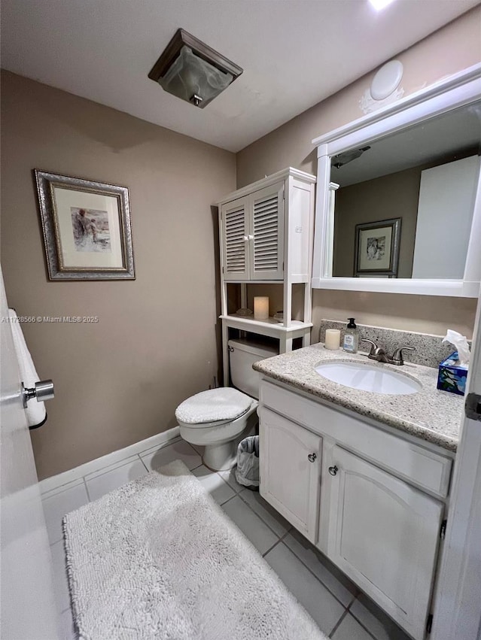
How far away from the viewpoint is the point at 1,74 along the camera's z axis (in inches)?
46.3

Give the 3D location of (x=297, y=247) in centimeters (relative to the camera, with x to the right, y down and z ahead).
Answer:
(33, -42, 148)

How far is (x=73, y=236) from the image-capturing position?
1420 millimetres

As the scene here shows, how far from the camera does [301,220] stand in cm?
147

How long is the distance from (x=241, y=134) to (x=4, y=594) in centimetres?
214

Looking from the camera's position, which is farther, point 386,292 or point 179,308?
point 179,308

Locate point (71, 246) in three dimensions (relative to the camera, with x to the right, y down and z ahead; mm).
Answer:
(-933, -407, 1419)

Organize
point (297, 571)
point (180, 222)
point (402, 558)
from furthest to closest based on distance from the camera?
point (180, 222) → point (297, 571) → point (402, 558)

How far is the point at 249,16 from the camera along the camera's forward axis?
96cm

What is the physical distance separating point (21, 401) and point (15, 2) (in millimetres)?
1334

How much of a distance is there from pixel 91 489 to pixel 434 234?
2212mm

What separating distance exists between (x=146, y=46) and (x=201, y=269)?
115cm

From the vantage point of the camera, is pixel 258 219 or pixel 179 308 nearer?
pixel 258 219

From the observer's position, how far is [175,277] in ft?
5.92

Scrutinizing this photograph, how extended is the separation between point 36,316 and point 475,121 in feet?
6.99

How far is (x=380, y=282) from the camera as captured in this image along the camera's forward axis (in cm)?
125

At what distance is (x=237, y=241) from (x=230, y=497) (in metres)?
1.57

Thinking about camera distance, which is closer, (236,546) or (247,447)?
(236,546)

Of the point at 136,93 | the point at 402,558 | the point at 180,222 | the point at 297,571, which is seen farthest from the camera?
the point at 180,222

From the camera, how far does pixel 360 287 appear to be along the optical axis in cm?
132

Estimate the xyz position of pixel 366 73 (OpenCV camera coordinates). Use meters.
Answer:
(0.59, -1.16, 1.21)

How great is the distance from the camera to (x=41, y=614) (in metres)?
0.48

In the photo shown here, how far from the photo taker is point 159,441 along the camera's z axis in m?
1.87
